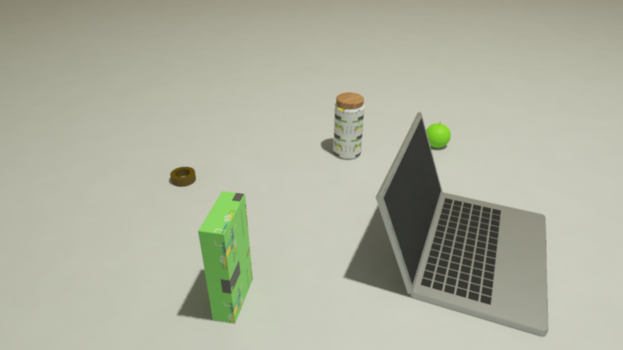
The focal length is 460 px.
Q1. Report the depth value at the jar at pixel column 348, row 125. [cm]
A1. 106.7 centimeters.

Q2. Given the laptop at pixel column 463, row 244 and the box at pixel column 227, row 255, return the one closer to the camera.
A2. The box.

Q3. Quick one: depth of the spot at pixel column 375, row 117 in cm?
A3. 131.3 centimeters.

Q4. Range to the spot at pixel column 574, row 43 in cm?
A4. 189.5 centimeters.

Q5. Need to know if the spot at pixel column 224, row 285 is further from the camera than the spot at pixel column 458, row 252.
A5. No.

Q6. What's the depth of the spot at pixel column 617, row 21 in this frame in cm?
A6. 218.3 centimeters.

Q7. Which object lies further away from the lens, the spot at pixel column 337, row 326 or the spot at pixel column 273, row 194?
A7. The spot at pixel column 273, row 194.

